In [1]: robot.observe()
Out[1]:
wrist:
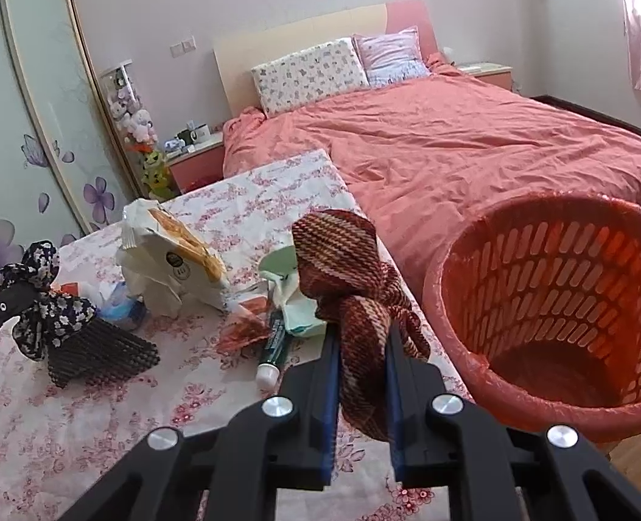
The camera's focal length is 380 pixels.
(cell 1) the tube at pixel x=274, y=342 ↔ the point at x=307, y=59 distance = 89.0 inches
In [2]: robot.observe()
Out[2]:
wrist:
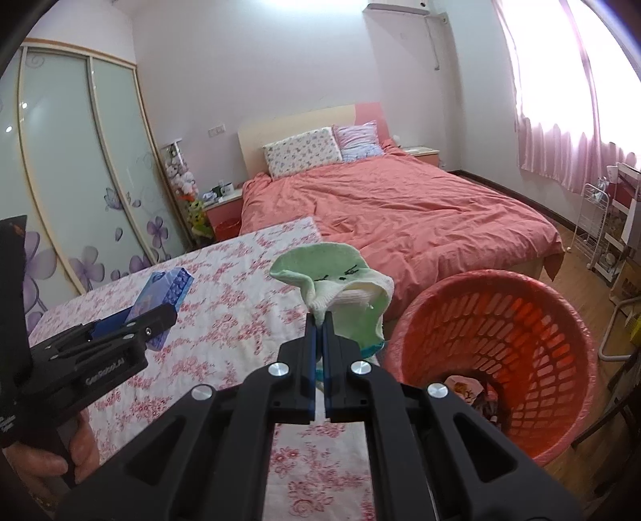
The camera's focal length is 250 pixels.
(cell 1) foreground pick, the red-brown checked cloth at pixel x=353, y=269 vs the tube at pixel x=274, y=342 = The red-brown checked cloth
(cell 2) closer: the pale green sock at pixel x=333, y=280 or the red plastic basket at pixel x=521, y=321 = The pale green sock
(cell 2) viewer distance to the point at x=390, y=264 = 29.8 inches
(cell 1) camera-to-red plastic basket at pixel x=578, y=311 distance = 15.6 inches
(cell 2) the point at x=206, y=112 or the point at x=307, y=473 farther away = The point at x=206, y=112
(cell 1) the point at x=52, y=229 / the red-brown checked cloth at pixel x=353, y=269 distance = 76.0 inches
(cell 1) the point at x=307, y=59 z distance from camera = 83.0 inches
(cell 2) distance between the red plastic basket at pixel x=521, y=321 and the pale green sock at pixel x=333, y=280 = 13.5 inches
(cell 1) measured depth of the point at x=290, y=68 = 83.2 inches
